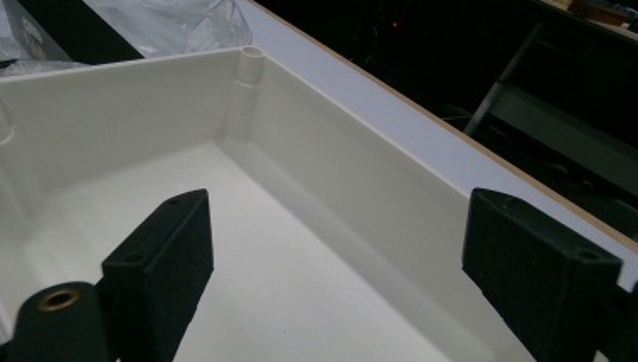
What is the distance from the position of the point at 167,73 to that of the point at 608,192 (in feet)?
7.451

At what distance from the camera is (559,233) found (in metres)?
0.075

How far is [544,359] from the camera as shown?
0.073 meters

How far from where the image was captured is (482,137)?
1996 millimetres

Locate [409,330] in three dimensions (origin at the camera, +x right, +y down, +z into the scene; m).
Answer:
(0.057, 0.095, 0.232)

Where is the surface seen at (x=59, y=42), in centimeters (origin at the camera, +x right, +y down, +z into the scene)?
(-19.0, -10.1, 25.9)

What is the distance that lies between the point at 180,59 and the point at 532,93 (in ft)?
6.227

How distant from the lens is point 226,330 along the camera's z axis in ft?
0.647

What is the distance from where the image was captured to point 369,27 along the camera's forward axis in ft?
7.002

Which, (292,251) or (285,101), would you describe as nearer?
(292,251)

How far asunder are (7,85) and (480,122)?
76.59 inches

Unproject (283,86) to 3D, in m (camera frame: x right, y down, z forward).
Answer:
(-0.027, -0.072, 0.280)

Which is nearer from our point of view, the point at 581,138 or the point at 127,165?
the point at 127,165

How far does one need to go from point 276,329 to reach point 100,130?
0.166 metres

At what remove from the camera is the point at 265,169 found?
30.7 centimetres

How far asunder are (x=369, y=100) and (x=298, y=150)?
20.7 cm

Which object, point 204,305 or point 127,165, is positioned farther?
point 127,165

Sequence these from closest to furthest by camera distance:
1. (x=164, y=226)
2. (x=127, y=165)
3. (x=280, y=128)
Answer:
1. (x=164, y=226)
2. (x=127, y=165)
3. (x=280, y=128)

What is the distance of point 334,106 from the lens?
0.842 ft

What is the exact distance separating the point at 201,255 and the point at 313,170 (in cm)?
20.0

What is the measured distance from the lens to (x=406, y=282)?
10.09 inches

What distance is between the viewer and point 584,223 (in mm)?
392

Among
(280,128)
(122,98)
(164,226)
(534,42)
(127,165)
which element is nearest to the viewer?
(164,226)
